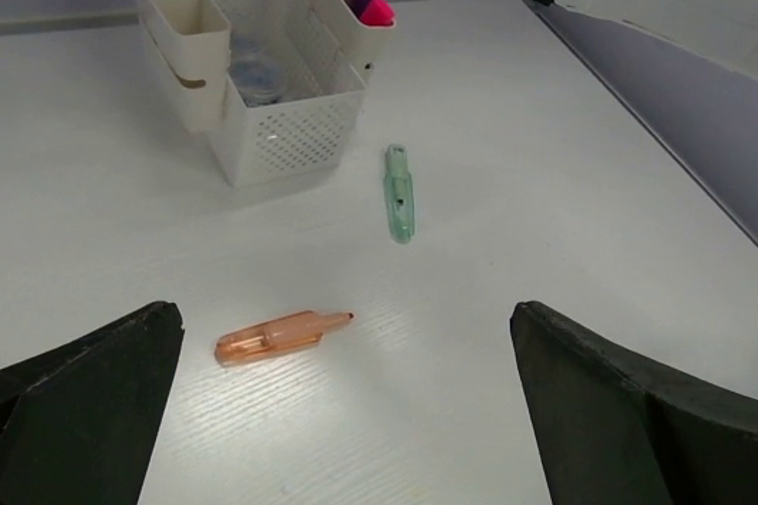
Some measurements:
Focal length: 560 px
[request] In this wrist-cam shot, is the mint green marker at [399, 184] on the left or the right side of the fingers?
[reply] Hmm, right.
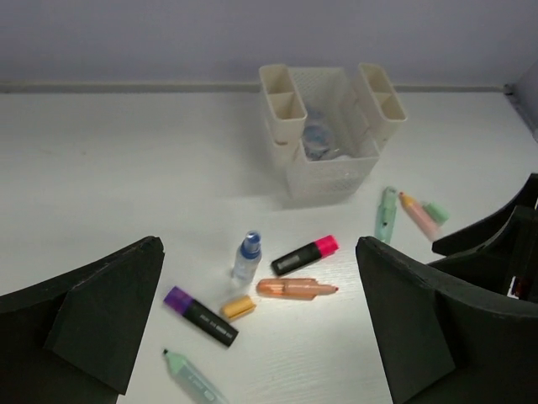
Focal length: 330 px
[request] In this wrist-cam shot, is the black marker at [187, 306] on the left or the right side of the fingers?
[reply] Hmm, left.
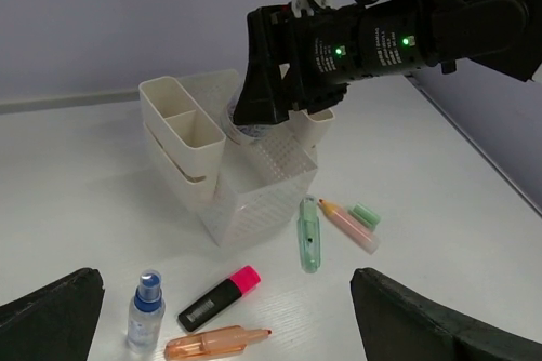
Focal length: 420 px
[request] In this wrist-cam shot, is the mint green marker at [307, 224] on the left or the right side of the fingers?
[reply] Hmm, right.
